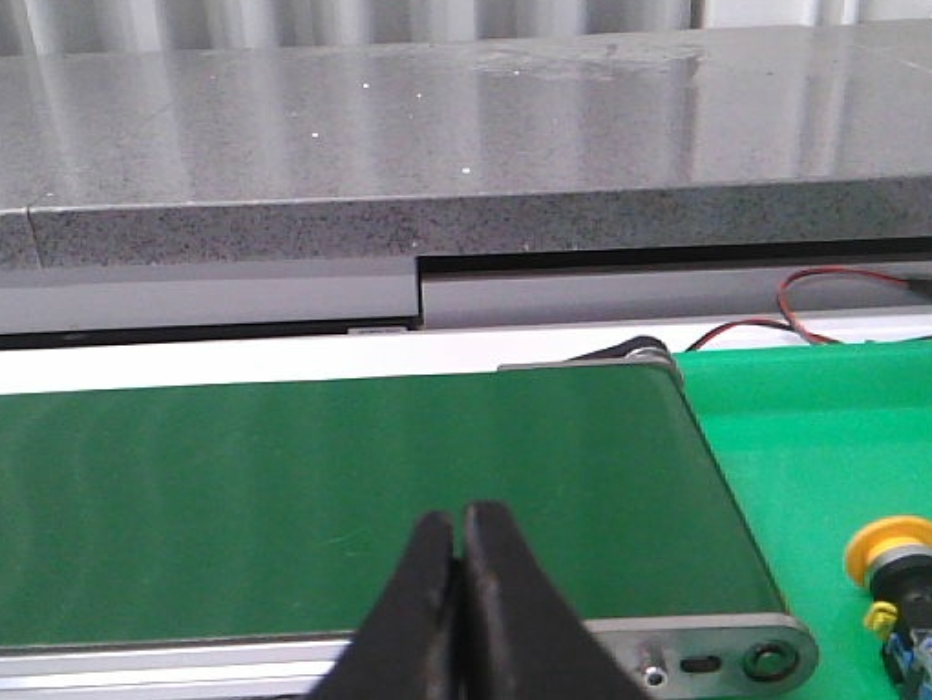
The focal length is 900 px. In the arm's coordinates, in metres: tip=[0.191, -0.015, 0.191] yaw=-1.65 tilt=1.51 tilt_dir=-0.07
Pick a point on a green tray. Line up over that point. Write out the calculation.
Green tray: at (834, 439)
Going straight down, the gripper lands: below the picture
Error right in the picture ≈ 0.175 m
Error up in the picture ≈ 0.297 m
Picture right, in the arm's axes = (cos(yaw), sin(yaw)) = (cos(-1.65), sin(-1.65)) = (-0.079, -0.997)
Picture up, in the arm's axes = (-sin(yaw), cos(yaw)) = (0.997, -0.079)
Move = error right × picture right + error up × picture up = 0.175 × (-0.079, -0.997) + 0.297 × (0.997, -0.079) = (0.282, -0.198) m
Target = tip + move = (0.191, -0.015) + (0.282, -0.198) = (0.473, -0.213) m
Length of the move = √(0.282² + (-0.198)²) = 0.345 m
Lined up already (within 0.02 m)? 0.345 ≥ 0.02, so no
